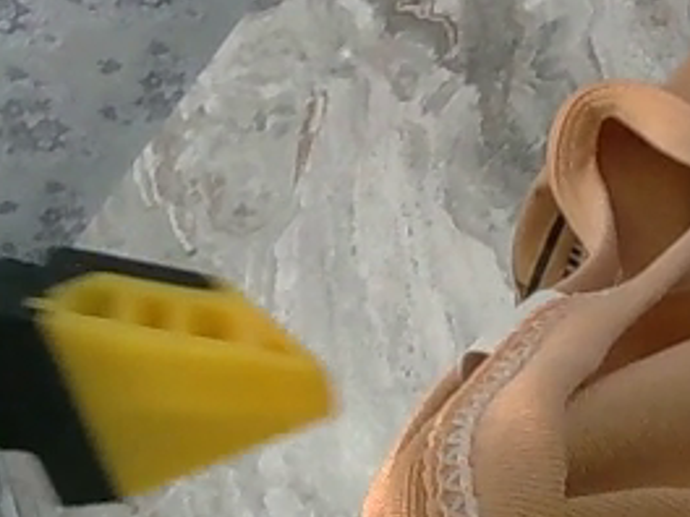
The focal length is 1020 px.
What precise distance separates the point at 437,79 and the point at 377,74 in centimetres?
4.1

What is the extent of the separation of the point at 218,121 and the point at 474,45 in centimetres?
17.5

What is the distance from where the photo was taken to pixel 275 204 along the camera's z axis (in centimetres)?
51.1

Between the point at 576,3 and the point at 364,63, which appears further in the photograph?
the point at 364,63

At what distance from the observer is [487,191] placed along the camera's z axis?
0.419 metres

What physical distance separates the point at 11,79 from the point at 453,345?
1.164 ft

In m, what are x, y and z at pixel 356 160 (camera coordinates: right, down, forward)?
(0.006, -0.046, 0.480)

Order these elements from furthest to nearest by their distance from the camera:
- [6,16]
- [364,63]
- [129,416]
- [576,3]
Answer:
1. [6,16]
2. [364,63]
3. [576,3]
4. [129,416]

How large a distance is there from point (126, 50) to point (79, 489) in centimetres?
44.1

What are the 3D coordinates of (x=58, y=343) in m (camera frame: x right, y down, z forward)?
(-0.059, 0.017, 0.222)

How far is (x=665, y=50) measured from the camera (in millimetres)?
378

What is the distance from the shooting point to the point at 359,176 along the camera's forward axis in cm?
47.6

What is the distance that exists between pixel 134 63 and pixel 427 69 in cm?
25.4

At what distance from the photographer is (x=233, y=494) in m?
0.467

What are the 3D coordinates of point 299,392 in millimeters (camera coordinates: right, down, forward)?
(-9, 29, 229)

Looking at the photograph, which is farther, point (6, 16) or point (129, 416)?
point (6, 16)

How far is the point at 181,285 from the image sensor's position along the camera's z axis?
0.237 meters

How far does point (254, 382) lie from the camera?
0.227 meters

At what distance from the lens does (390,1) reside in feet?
1.641

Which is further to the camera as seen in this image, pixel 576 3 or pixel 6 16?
pixel 6 16

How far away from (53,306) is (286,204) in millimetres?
286

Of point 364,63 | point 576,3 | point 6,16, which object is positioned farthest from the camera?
point 6,16

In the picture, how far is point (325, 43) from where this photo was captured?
1.721 feet
